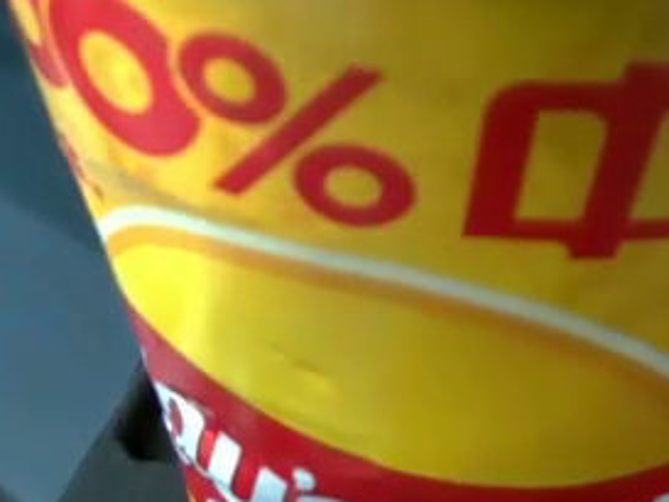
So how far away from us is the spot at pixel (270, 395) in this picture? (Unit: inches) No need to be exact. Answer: 2
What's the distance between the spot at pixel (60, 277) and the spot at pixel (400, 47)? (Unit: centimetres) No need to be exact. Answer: 40
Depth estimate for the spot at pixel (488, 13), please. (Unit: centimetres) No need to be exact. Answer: 3
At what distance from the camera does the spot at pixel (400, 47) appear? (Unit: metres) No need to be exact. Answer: 0.04
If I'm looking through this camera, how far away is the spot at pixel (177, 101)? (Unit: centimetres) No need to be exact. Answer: 4
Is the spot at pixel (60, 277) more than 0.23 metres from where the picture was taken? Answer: yes
